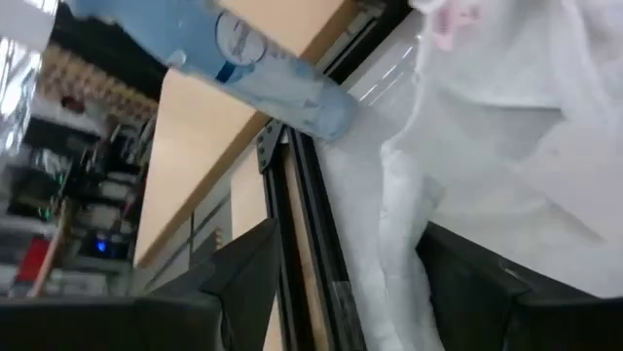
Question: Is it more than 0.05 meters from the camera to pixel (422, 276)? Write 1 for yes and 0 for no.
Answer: 1

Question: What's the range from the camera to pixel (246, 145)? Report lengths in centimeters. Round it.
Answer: Somewhere near 42 centimeters.

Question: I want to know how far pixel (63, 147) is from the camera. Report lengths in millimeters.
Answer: Looks like 2795 millimeters.

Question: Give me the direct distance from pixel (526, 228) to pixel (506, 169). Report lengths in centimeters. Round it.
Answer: About 4 centimeters.

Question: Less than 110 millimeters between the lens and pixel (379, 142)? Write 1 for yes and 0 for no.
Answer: 0

